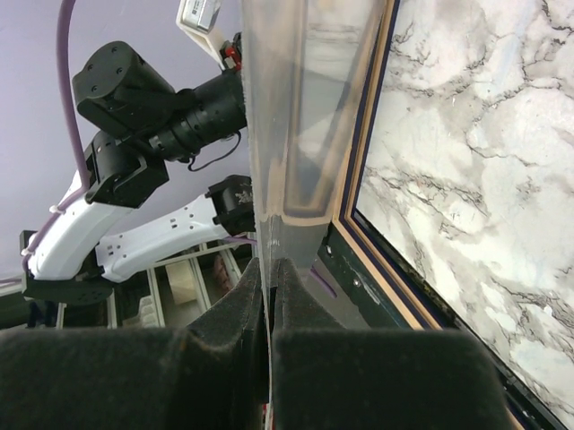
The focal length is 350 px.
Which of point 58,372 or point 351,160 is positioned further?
point 351,160

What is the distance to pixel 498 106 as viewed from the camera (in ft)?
0.78

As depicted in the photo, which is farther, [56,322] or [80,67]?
[56,322]

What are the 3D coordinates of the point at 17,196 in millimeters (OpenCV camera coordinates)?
(-545, -41, 698)

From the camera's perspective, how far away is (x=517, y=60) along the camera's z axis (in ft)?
0.72

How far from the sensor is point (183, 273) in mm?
2919

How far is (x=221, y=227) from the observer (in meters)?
0.53

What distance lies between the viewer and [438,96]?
0.932 feet

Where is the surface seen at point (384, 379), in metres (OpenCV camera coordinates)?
(0.008, 0.014, 0.030)

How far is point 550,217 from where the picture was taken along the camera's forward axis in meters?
0.22

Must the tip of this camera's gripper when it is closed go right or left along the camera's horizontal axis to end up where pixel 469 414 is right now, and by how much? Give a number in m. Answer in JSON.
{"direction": "right", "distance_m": 0.021}

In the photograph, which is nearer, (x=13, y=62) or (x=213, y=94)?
(x=213, y=94)

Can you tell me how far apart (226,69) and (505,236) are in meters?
0.27

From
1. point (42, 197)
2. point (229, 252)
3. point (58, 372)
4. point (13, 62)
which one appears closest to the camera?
point (58, 372)

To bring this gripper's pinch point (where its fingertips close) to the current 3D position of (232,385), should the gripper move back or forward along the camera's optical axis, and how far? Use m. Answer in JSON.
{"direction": "back", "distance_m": 0.097}

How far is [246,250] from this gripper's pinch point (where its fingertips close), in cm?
305.1

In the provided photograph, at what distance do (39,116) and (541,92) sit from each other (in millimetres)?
745

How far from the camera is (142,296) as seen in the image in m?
2.83

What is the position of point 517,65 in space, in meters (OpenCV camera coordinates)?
(0.144, -0.096, 0.220)

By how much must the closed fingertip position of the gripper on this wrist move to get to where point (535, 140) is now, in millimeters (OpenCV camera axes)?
(162, -68, 72)

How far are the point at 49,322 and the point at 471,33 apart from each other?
3089 millimetres

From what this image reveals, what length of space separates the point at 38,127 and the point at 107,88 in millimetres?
479

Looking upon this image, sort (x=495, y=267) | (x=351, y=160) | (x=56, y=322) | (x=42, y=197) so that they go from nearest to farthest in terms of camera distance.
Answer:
(x=495, y=267) < (x=351, y=160) < (x=42, y=197) < (x=56, y=322)

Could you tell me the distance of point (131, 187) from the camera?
1.205 ft

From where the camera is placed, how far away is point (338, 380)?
0.099 feet

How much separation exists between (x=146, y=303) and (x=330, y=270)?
245.5 cm

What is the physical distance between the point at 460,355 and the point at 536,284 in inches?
10.51
